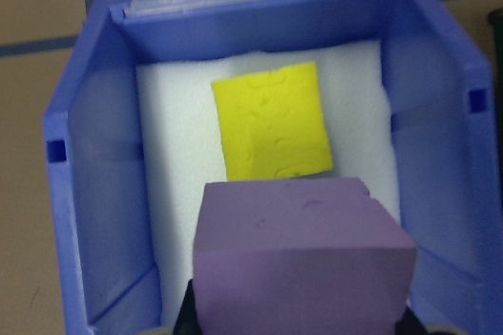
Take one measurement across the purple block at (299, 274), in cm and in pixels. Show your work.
Physical span ≈ 5.6 cm
Opposite edges: (193, 274), (412, 274)
Span in the image = 412 - 193 = 219 px
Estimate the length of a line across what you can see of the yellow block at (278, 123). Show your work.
Physical span ≈ 5.7 cm
Opposite edges: (221, 133), (322, 116)
Span in the image = sqrt((322 - 221)^2 + (133 - 116)^2) = 102 px
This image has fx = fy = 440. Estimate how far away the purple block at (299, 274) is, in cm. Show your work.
Depth = focal length * physical span / span in the image = 440 * 5.6 / 219 = 11.3 cm
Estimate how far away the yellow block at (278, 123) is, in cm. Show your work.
Depth = focal length * physical span / span in the image = 440 * 5.7 / 102 = 24.6 cm
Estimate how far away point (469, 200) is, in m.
0.20
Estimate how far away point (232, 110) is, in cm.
24.4
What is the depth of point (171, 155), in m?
0.30
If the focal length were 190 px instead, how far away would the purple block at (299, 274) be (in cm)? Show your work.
Depth = focal length * physical span / span in the image = 190 * 5.6 / 219 = 4.9 cm
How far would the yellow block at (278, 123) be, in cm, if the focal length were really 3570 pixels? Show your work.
Depth = focal length * physical span / span in the image = 3570 * 5.7 / 102 = 199.5 cm
